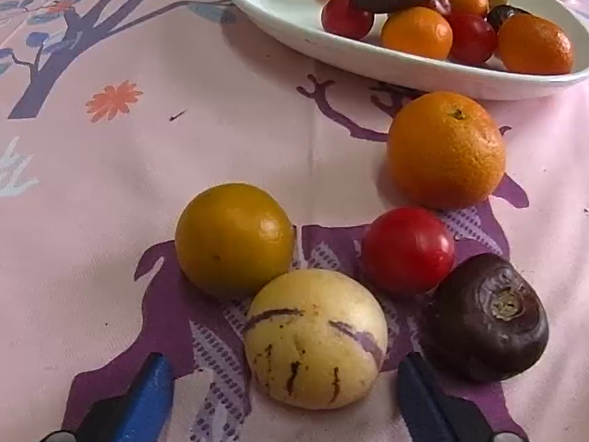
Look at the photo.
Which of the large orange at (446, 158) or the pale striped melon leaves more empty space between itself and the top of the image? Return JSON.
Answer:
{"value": "the pale striped melon"}
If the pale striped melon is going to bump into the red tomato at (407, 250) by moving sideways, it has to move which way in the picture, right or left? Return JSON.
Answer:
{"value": "right"}
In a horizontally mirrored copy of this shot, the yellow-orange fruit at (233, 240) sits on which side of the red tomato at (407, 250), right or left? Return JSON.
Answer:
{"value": "right"}
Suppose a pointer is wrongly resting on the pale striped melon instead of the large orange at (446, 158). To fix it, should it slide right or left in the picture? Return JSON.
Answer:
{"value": "right"}
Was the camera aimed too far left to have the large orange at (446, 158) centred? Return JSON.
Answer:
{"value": "yes"}
